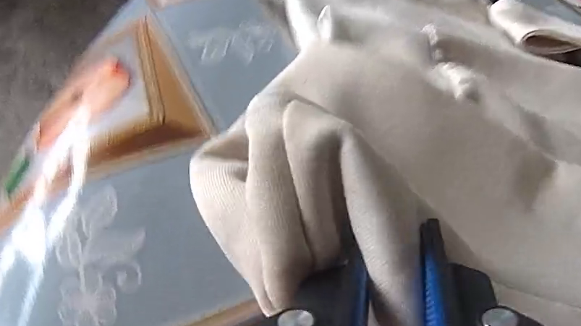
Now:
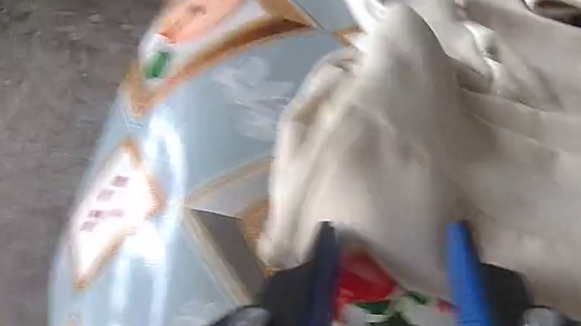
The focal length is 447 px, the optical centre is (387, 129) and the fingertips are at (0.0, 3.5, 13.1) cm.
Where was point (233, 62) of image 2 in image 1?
[82, 191]
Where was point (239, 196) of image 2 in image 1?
out of view
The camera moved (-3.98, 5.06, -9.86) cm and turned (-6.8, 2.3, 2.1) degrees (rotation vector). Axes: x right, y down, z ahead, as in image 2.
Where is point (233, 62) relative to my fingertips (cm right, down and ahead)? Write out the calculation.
Same point in image 1: (82, 191)
Lens distortion: too large to triangulate
Depth by eye ≈ 24.3 cm
Right of the camera ≈ -8.8 cm
Down from the camera ≈ -3.8 cm
Offset = (right, down, depth) − fingertips = (-8.8, -3.8, 24.3) − (0.0, 3.5, 13.1) = (-8.8, -7.3, 11.2) cm
If I closed now, would that point be between the fingertips? no
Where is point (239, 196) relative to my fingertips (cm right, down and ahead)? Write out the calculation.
Same point in image 1: out of view, so can't triangulate
Depth by eye ≈ 18.7 cm
Right of the camera ≈ -6.5 cm
Down from the camera ≈ 2.9 cm
Offset = (right, down, depth) − fingertips = (-6.5, 2.9, 18.7) − (0.0, 3.5, 13.1) = (-6.5, -0.6, 5.6) cm
If I closed now, would that point be between the fingertips? no
